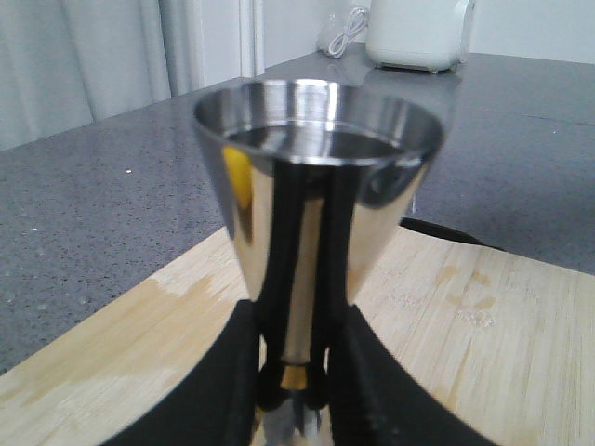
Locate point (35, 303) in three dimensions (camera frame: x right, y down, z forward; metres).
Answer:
(-0.168, 0.064, 0.296)

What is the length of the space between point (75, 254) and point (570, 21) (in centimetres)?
122.9

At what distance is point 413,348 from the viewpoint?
0.812 ft

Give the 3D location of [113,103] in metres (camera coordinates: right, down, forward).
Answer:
(-0.265, -0.145, 0.665)

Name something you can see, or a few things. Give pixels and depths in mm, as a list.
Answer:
- white appliance [418, 32]: 936 mm
- jigger [316, 177]: 65 mm

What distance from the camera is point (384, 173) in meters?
0.067

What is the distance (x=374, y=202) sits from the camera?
0.233ft

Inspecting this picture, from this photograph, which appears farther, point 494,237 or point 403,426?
point 494,237

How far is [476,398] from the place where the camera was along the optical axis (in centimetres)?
22.0

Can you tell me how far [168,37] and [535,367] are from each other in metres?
0.692

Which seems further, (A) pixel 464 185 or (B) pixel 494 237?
(A) pixel 464 185

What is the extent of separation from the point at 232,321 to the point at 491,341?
8.11 inches

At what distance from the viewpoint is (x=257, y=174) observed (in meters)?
0.068

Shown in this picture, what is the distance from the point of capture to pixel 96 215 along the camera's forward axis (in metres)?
0.400

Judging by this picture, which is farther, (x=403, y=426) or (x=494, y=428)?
(x=494, y=428)

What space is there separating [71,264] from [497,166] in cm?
44.7

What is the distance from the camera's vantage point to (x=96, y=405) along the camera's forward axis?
0.687 feet

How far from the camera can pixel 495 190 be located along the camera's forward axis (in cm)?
47.3
